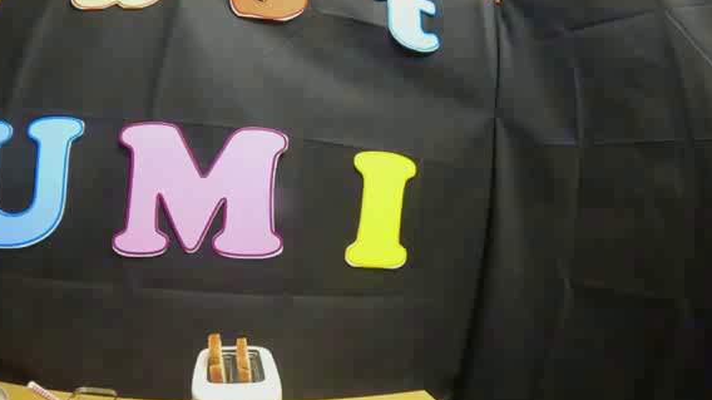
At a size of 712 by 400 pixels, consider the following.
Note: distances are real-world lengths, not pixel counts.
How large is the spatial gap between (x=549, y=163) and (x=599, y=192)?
176 mm

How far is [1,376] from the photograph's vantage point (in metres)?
0.579

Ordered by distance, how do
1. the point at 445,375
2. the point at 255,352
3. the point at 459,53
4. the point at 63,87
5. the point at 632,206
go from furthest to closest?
the point at 459,53
the point at 445,375
the point at 632,206
the point at 63,87
the point at 255,352

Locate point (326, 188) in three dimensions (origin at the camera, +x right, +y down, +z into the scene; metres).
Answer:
(-0.065, -0.030, 0.918)

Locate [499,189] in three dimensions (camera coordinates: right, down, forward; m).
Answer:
(0.399, -0.041, 1.098)

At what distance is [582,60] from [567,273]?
2.256 ft

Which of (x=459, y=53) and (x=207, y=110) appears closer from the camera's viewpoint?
(x=207, y=110)

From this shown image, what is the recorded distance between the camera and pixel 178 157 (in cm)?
79.8

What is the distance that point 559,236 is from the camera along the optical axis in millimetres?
983

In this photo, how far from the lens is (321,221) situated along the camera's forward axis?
2.963 ft

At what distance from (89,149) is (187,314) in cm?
45.3

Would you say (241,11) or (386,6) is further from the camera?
(386,6)

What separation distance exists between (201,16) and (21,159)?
0.558 metres

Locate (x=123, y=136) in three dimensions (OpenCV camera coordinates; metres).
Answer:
(-0.479, -0.170, 0.758)

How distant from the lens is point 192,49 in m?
0.838

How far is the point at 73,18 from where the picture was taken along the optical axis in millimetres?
732

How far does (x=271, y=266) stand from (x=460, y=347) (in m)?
0.581

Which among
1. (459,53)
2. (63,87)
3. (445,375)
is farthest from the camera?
(459,53)

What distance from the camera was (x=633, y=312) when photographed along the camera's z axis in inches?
30.50

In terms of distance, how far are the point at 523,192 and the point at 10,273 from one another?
1293 mm

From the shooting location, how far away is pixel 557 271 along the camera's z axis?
96.9cm

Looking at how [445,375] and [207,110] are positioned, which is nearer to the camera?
[207,110]

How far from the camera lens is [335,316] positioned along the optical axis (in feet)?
2.917
